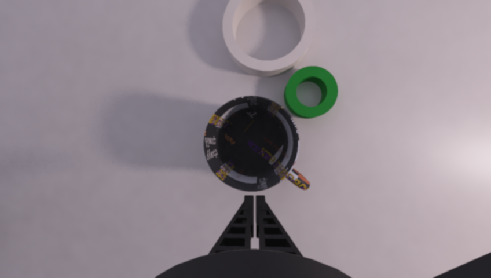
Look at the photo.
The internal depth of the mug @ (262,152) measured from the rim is 0.066 m.
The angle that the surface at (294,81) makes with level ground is 0°.
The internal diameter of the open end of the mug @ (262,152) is 0.078 m.
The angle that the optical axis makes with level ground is 85°.
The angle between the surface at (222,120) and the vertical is 4°.
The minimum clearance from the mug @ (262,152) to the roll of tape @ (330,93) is 0.018 m.
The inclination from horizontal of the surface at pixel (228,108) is 86°.
